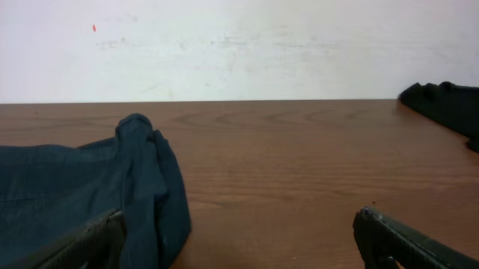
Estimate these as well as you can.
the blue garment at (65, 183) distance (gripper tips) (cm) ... 31.0
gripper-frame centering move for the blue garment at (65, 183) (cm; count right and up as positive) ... (-22.5, -11.9)
